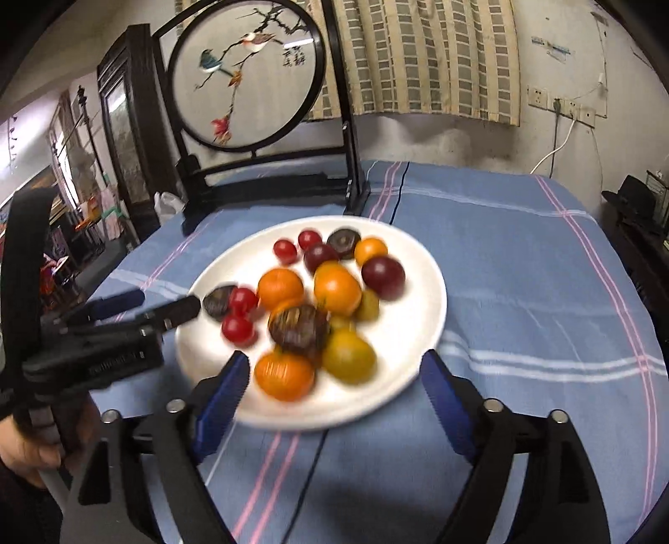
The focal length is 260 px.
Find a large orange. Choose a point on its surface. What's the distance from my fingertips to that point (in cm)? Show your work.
Where the fingertips would meet: at (338, 355), depth ≈ 12.9 cm
Large orange: at (338, 291), depth ≈ 20.4 cm
Ahead = object depth − fingertip depth = 20.4 − 12.9 = 7.5 cm
Right of the fingertips ≈ 0.1 cm
Down from the fingertips ≈ -3.1 cm
Straight-line distance = √(ahead² + right² + down²) = √(7.5² + 0.1² + (-3.1)²) = 8.1 cm
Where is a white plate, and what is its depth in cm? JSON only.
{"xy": [407, 329], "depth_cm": 21.1}
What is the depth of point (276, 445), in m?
0.160
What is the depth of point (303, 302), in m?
0.177
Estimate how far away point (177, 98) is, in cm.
31.4
